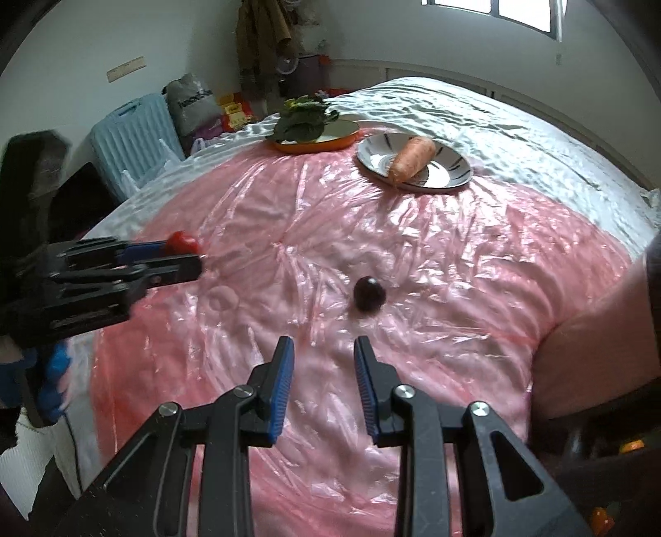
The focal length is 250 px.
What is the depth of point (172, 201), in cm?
34.1
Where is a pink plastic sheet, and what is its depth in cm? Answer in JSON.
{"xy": [480, 269], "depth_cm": 21.8}
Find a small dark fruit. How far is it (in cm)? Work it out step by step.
Position in the image: (368, 291)
Opposite edges: (369, 276), (369, 312)
Span in the image = 312 - 276 = 36 px
Real span ≈ 3.0 cm
Depth = focal length × real span / span in the image = 250 × 3.0 / 36 = 20.8 cm
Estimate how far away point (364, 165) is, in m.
0.351
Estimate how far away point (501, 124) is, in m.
0.537
